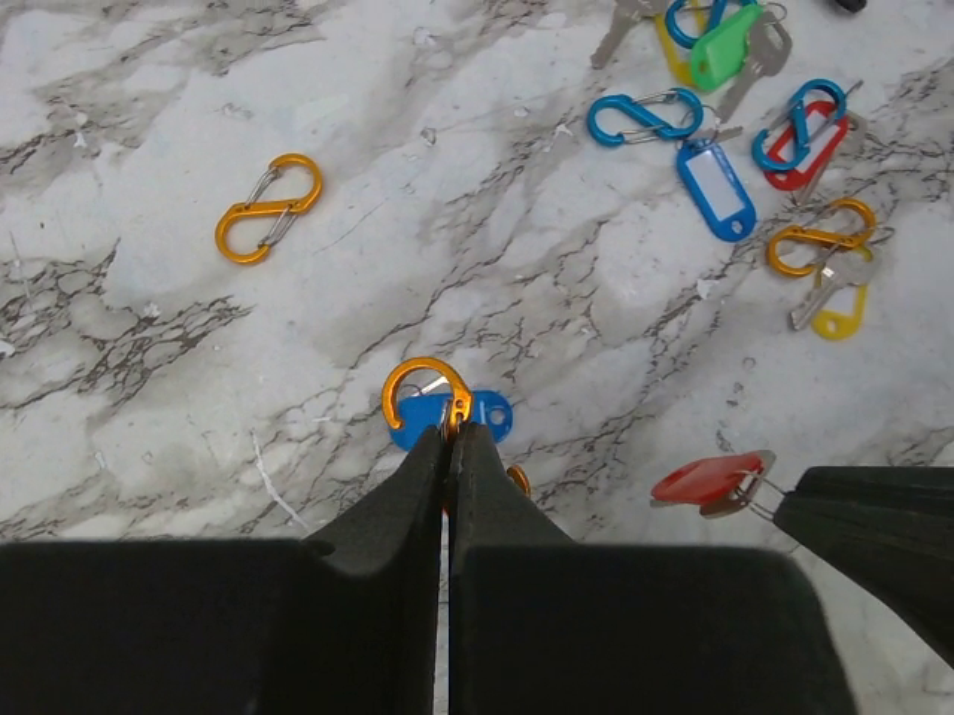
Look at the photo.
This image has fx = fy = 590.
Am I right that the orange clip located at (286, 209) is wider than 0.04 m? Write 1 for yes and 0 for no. 0
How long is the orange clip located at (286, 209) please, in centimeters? About 5.1 cm.
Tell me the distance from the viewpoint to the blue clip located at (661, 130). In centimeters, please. About 25.0 cm.
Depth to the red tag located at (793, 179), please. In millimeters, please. About 257 mm.
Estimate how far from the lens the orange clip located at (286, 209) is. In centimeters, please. About 22.9 cm.
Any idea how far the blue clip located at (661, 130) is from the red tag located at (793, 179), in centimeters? About 6.4 cm.
